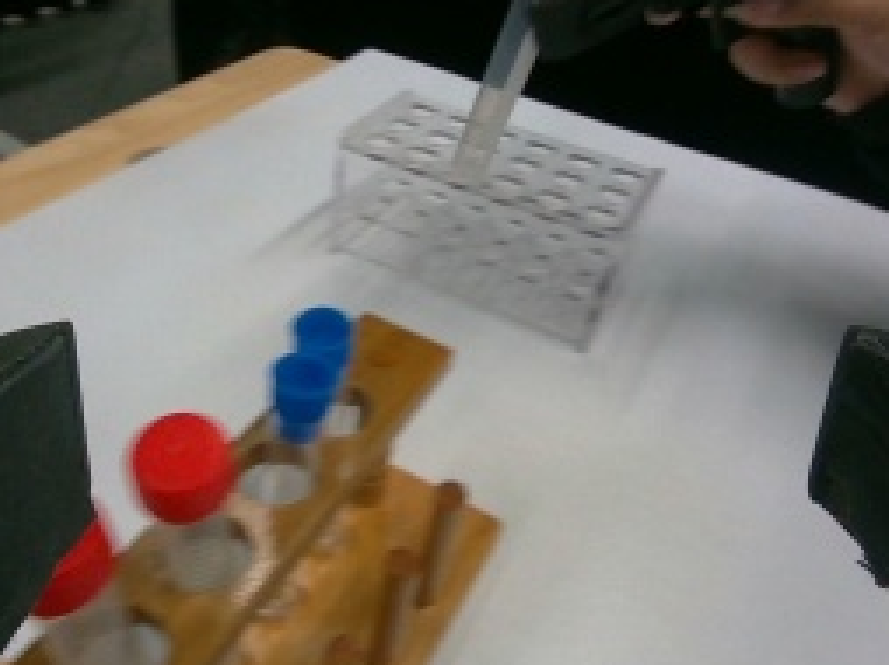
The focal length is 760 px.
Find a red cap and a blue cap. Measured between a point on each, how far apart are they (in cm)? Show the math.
Red cap: pixel (180, 449), depth ≈ 15.2 cm
Blue cap: pixel (302, 372), depth ≈ 19.0 cm
Offset across the image ≈ 2.5 cm
Depth offset = 19.0 - 15.2 = 3.8 cm
Total distance = √(offset across the image² + depth offset²) = √(2.5² + 3.8²) = 4.5 cm
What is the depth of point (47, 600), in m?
0.130
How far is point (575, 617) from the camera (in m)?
0.275
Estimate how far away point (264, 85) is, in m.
0.656
